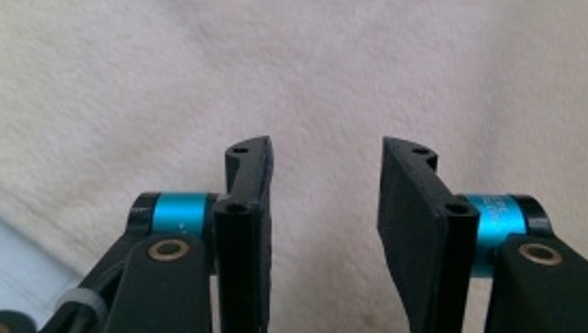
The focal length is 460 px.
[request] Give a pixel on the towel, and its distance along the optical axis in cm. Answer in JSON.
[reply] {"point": [289, 28], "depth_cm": 17.7}
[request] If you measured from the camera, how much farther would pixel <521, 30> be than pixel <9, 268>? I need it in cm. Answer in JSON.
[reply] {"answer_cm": 6.4}
